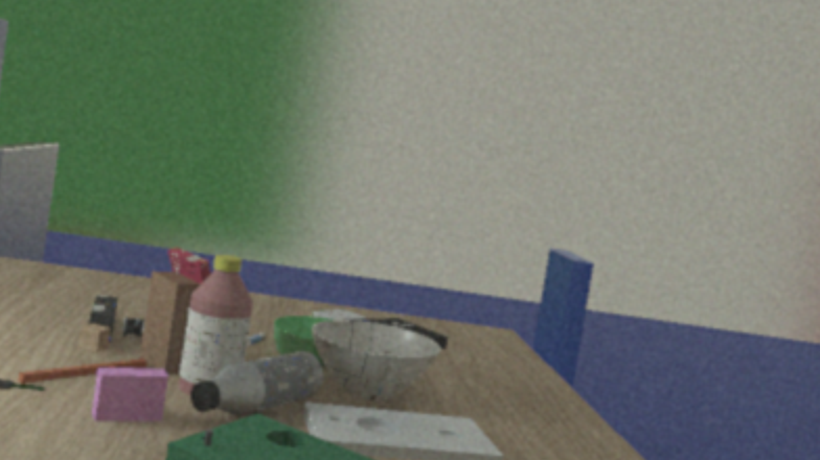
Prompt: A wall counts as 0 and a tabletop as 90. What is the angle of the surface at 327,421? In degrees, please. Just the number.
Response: 89

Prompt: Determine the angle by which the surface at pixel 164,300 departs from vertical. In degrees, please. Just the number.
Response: 1

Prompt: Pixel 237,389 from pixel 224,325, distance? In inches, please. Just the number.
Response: 3.2

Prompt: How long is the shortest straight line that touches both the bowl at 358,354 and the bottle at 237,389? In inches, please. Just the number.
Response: 0.8

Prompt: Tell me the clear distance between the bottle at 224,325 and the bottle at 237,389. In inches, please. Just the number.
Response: 0.3

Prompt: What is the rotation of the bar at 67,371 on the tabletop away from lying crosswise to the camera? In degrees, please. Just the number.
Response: 51

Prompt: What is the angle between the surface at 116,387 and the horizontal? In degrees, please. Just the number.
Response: 90

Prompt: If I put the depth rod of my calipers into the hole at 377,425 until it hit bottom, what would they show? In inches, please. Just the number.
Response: 0.3

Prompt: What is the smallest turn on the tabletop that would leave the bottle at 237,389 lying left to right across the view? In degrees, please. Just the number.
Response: 57

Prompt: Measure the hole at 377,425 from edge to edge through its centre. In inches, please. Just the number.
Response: 1.8

